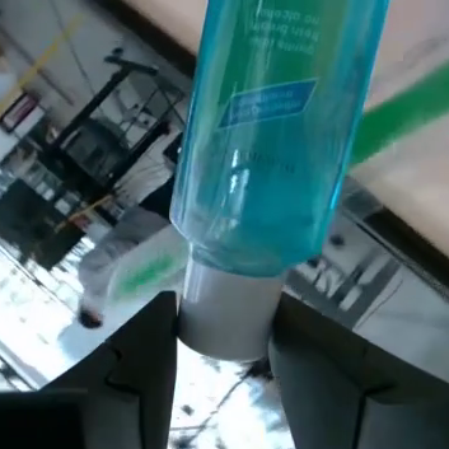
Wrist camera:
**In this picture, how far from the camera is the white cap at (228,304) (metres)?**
0.089 metres

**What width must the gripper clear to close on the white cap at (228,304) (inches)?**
0.8 inches

